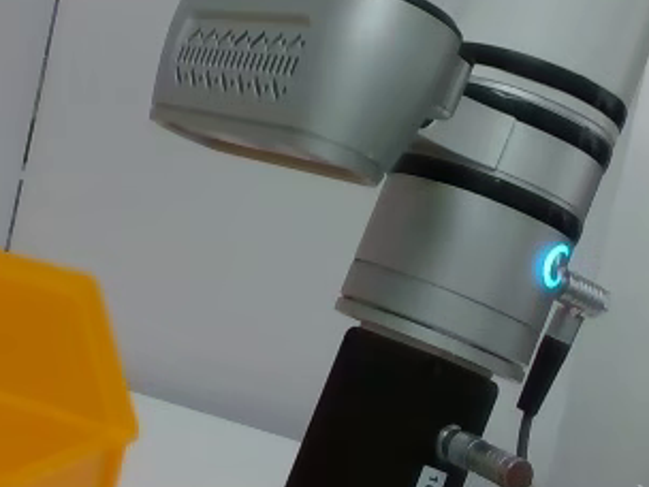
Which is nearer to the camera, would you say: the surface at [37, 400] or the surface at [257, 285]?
surface at [37, 400]
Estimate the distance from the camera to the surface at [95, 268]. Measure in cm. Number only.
86.6
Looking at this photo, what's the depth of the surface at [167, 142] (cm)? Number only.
85.3
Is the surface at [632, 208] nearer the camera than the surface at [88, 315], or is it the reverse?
surface at [88, 315]
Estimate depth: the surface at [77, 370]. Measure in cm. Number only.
53.9
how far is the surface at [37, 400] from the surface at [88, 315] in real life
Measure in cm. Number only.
4.4
